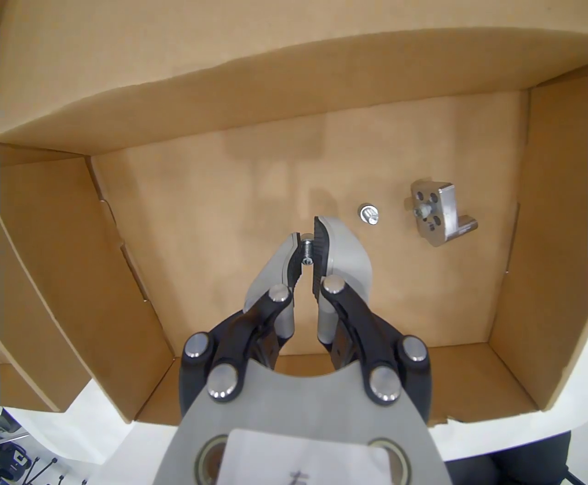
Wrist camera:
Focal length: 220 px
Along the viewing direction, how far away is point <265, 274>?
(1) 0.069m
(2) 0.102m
2
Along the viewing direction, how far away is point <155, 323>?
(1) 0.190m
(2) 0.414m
1
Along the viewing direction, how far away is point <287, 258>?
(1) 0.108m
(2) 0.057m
1
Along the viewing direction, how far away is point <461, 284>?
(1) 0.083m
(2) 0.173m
2
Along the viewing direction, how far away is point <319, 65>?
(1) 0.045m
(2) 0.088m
2
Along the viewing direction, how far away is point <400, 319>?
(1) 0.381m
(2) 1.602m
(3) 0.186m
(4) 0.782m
3
